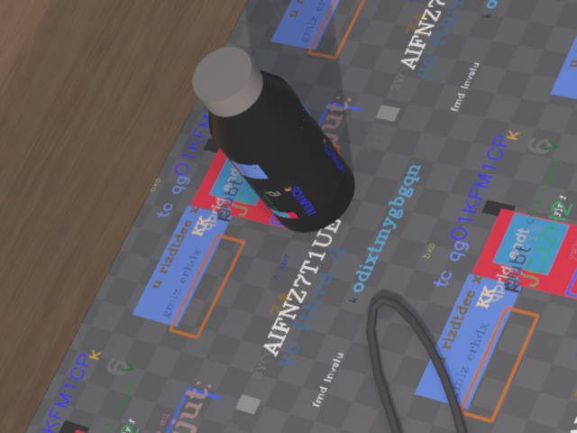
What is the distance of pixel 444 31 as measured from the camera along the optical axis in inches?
43.41

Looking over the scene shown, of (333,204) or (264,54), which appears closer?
(333,204)

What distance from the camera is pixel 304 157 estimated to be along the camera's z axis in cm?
103.0

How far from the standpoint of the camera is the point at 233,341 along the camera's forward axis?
1059 mm

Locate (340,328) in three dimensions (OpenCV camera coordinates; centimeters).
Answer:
(2.5, 5.4, 103.7)

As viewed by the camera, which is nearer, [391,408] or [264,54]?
[391,408]

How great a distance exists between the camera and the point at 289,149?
1.020 m

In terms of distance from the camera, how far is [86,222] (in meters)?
2.221

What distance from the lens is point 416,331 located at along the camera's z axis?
1.015 meters

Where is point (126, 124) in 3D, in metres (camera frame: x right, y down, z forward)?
(-0.169, -0.097, 2.267)

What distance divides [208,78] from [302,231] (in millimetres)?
111

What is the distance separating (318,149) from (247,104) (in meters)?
0.057

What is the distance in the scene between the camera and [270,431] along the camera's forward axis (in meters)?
1.024

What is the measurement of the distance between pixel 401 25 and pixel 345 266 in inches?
5.52

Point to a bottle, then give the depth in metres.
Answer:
(273, 141), 1.011 metres

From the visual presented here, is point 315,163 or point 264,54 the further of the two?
point 264,54

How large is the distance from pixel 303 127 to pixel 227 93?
50mm

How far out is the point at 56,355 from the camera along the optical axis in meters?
2.150
